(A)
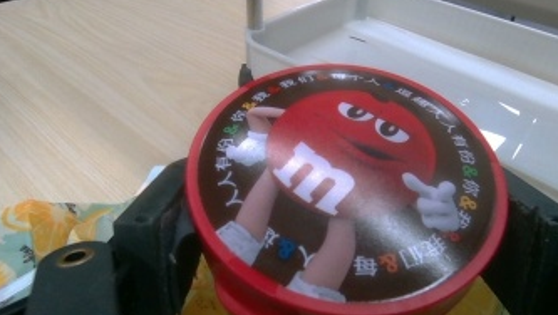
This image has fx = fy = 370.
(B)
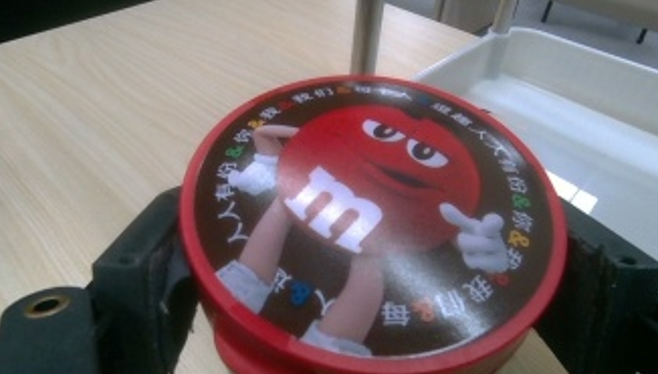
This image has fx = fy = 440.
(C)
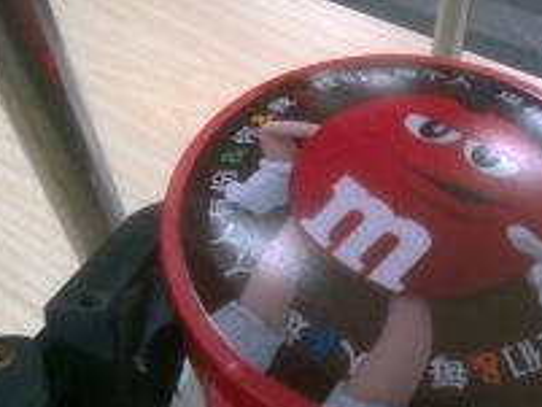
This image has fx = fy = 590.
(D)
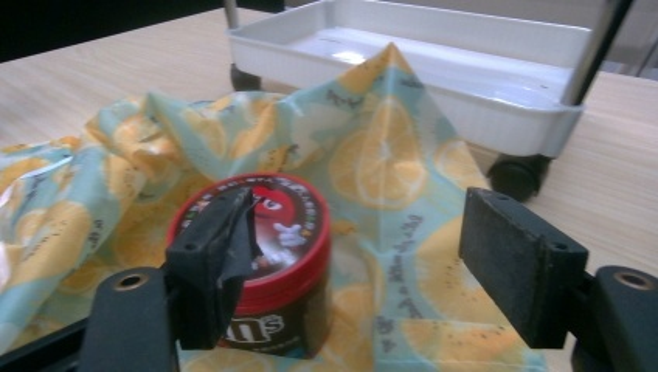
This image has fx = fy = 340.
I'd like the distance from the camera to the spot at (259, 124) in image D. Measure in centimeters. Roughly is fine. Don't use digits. Twenty-two centimetres.
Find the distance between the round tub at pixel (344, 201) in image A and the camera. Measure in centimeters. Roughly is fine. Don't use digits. Seven centimetres.
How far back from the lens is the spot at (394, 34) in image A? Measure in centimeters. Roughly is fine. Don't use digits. Thirty-nine centimetres.
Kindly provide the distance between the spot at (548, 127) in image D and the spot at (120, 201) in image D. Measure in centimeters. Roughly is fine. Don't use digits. Twenty-six centimetres.
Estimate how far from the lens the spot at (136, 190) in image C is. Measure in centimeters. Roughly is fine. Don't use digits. Thirty-two centimetres.
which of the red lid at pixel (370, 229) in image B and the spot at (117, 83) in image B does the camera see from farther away The spot at (117, 83) in image B.
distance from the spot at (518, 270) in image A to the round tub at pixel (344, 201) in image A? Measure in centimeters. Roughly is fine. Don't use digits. Four centimetres.
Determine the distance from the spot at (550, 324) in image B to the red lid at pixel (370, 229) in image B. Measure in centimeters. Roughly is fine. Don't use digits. Four centimetres.
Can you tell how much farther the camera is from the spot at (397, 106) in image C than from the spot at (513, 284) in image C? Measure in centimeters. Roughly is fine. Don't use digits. Two centimetres.
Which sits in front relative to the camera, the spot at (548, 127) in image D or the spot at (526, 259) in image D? The spot at (526, 259) in image D.
